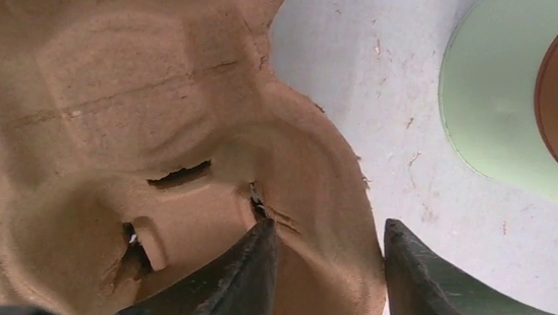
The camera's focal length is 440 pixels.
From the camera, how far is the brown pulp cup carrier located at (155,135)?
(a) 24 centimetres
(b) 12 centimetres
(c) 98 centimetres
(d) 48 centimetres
(b) 12 centimetres
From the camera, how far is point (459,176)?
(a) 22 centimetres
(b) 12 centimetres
(a) 22 centimetres
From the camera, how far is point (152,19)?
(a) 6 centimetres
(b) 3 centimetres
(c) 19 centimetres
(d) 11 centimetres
(d) 11 centimetres
